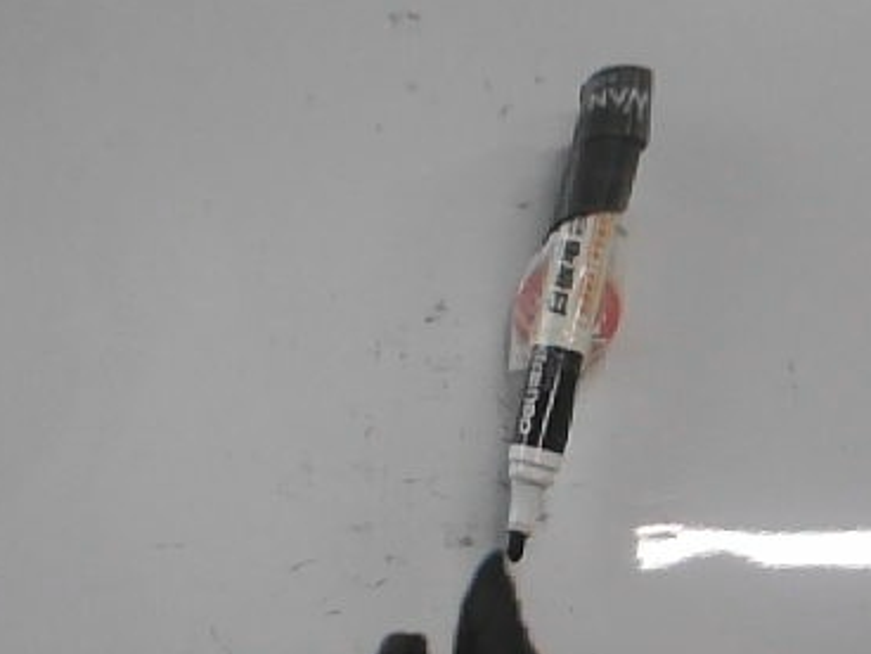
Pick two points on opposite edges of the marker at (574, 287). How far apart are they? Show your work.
Real size ≈ 13.6 cm
Edge pixels: (513, 560), (624, 68)
Size in the image = √((624 - 513)² + (560 - 68)²) = 504 px
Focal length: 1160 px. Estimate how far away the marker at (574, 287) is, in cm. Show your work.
Depth = focal length × real size / size in the image = 1160 × 13.6 / 504 = 31.3 cm
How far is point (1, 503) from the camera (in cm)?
34.1
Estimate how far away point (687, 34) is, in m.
0.34
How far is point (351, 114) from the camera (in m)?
0.35
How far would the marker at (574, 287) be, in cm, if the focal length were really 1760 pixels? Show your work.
Depth = focal length × real size / size in the image = 1760 × 13.6 / 504 = 47.5 cm
